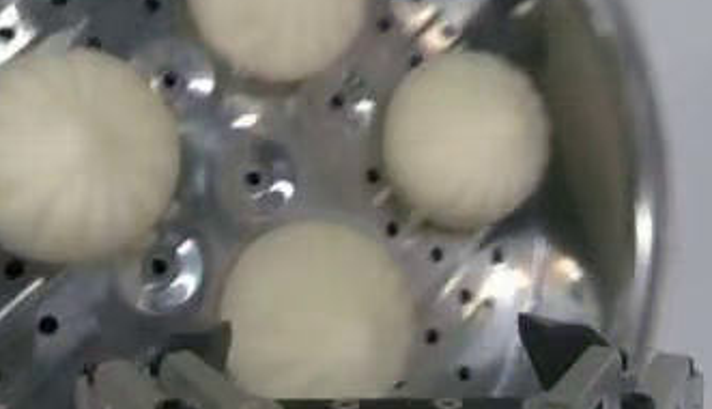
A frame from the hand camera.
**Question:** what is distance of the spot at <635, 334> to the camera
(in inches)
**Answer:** 10.8

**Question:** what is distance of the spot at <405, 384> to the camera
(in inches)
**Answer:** 12.1

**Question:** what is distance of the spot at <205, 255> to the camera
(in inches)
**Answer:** 11.0

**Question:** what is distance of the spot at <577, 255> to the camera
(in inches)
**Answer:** 12.2

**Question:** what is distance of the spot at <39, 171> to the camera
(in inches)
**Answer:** 8.6

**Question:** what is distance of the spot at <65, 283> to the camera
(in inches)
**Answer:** 10.1

